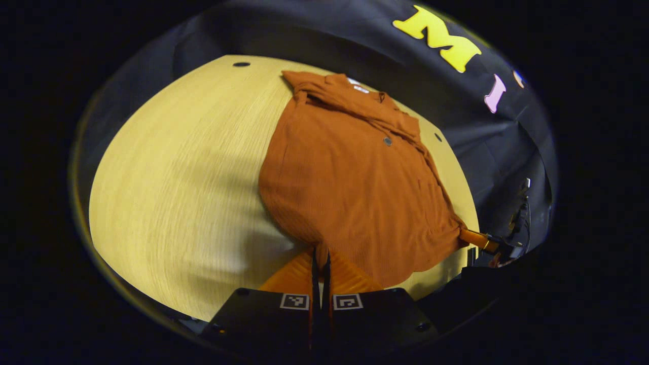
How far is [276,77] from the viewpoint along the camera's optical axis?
12.54 inches

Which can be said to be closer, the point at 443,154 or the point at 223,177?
the point at 223,177

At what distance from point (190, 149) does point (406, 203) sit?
1.225 feet

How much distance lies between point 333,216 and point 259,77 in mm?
409

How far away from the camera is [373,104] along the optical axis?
36.2cm

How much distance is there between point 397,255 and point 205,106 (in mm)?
441

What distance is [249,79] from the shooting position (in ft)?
0.920

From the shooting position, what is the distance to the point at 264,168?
19.9cm

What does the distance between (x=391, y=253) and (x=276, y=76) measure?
0.518 m

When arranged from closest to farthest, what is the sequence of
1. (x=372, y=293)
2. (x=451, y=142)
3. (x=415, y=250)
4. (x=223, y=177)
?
(x=372, y=293)
(x=223, y=177)
(x=415, y=250)
(x=451, y=142)

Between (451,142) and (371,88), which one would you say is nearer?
(371,88)

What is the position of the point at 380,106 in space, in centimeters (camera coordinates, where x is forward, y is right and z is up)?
(37.3, 15.4, 24.9)

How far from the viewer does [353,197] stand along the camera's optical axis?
0.770 ft

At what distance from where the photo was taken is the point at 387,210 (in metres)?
0.249

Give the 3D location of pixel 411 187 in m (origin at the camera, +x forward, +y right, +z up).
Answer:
(0.305, 0.186, -0.002)

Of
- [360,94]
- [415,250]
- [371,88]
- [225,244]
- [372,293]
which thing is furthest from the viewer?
[371,88]

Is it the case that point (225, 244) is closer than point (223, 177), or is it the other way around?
point (225, 244)

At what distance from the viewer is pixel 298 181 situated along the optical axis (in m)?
0.209

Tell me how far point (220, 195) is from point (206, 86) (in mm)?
305

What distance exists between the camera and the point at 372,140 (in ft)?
1.033

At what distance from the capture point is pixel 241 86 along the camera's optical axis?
257 millimetres

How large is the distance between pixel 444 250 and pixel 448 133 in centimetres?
82.0

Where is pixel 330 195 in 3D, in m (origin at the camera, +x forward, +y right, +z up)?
(0.219, 0.009, -0.014)
